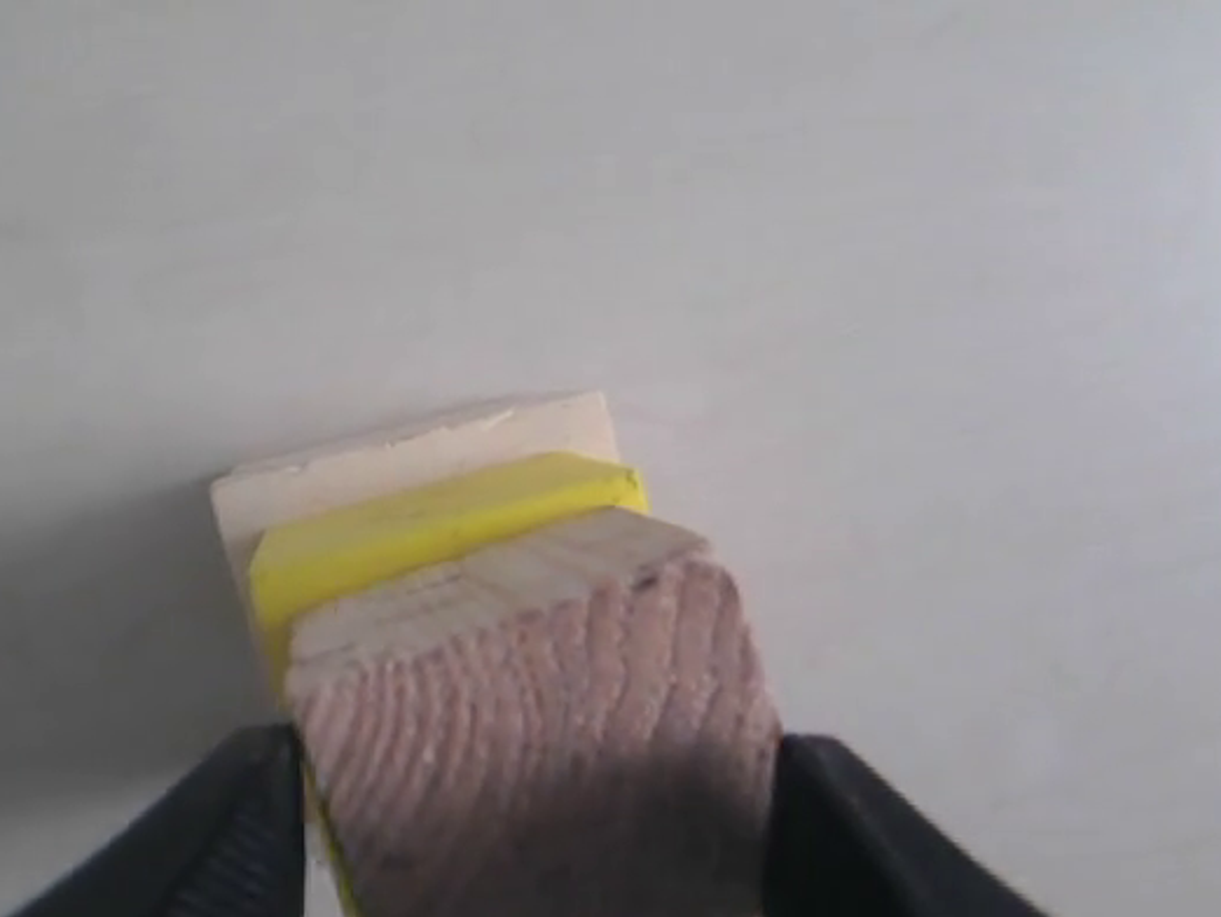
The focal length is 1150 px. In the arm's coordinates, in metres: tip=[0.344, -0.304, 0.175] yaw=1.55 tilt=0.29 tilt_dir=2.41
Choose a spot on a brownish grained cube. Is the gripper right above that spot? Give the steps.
Brownish grained cube: at (536, 719)
Going straight down, the gripper lands at: (550, 813)
Error right in the picture ≈ -0.002 m
Error up in the picture ≈ 0.010 m
Picture right, in the arm's axes = (cos(yaw), sin(yaw)) = (cos(1.55), sin(1.55)) = (0.021, 1.000)
Picture up, in the arm's axes = (-sin(yaw), cos(yaw)) = (-1.000, 0.021)
Move = error right × picture right + error up × picture up = -0.002 × (0.021, 1.000) + 0.010 × (-1.000, 0.021) = (-0.010, -0.002) m
New position = tip + move = (0.344, -0.304) + (-0.010, -0.002) = (0.334, -0.306) m
Length of the move = √((-0.010)² + (-0.002)²) = 0.010 m
Lined up (within 0.02 m)? 0.010 < 0.02, so yes
